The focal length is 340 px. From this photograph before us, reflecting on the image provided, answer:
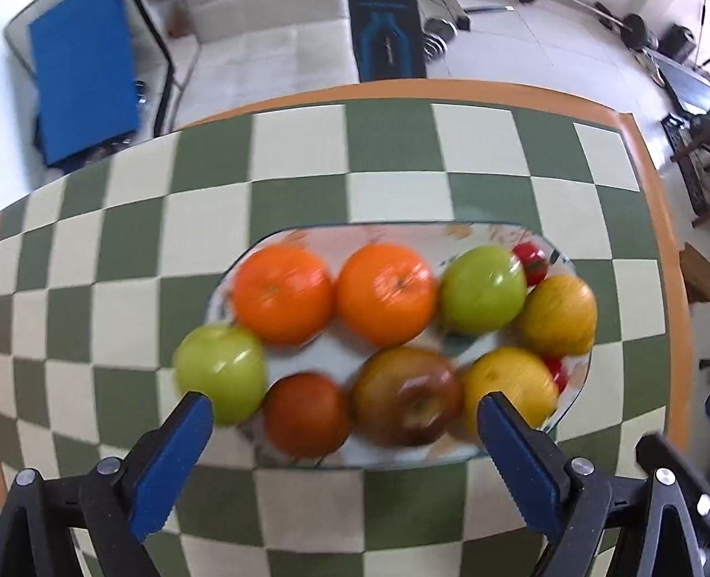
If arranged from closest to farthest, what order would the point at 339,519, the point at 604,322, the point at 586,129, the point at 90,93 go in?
the point at 339,519 → the point at 604,322 → the point at 586,129 → the point at 90,93

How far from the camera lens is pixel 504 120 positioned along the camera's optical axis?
0.272 m

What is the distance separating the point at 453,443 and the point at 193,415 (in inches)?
6.74

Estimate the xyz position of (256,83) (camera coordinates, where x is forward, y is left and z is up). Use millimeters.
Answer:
(636, 215, 460)

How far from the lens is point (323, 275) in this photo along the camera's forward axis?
19.8 cm

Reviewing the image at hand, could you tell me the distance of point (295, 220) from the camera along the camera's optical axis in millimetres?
256

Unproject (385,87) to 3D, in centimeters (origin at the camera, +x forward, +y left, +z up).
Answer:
(28.1, -3.1, 19.1)

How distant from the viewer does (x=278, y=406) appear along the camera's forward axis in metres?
0.176

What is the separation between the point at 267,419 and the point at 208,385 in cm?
3.9

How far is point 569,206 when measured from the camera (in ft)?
0.845

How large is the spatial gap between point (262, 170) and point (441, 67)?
1262 mm

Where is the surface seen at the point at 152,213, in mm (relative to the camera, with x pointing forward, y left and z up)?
(259, 179, 68)

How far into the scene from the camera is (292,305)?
18.8 centimetres

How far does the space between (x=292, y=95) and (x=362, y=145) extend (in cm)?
9.8

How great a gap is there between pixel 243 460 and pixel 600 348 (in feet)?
1.014

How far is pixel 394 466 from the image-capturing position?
0.223m

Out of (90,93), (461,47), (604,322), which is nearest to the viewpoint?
(604,322)

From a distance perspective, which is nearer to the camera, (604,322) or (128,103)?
(604,322)

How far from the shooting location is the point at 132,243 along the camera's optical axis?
25.5 cm

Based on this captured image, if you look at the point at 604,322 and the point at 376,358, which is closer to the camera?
the point at 376,358

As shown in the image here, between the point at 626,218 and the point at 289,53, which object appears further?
the point at 289,53

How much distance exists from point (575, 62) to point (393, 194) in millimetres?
1821

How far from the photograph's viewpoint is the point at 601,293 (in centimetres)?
24.4
